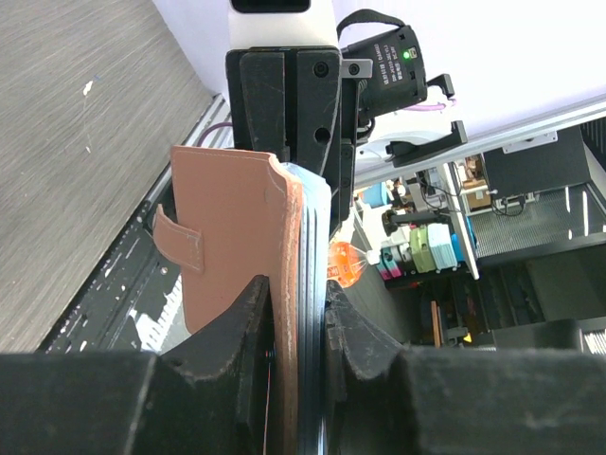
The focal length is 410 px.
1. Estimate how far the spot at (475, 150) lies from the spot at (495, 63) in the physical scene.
171 mm
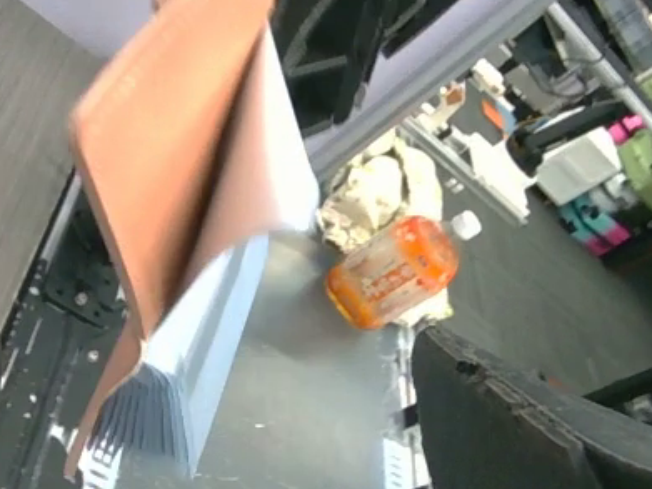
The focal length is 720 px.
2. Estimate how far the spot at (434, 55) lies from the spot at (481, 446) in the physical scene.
846 mm
